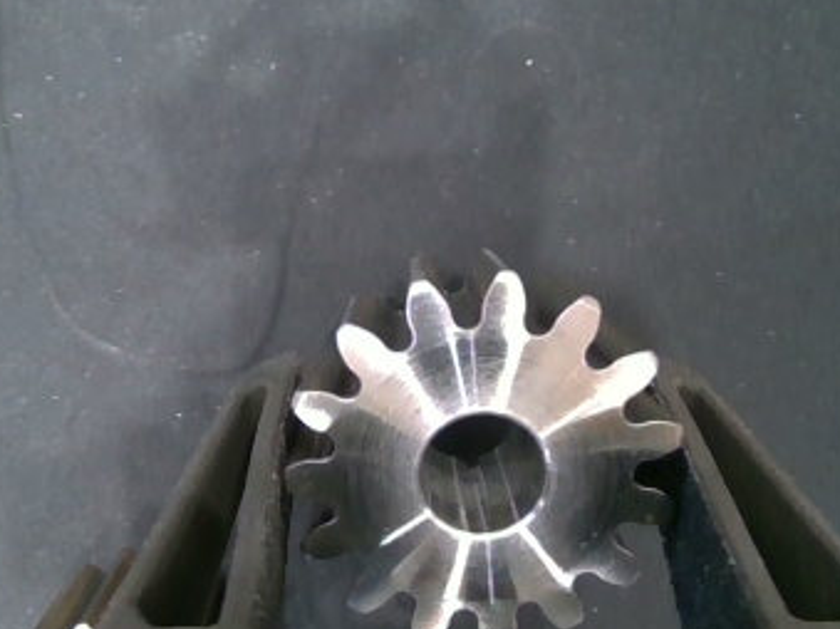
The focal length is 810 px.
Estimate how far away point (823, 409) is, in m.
0.141
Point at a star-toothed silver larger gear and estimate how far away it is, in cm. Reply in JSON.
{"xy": [481, 491], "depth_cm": 11.1}
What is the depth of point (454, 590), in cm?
10.4
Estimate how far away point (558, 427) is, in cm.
10.0
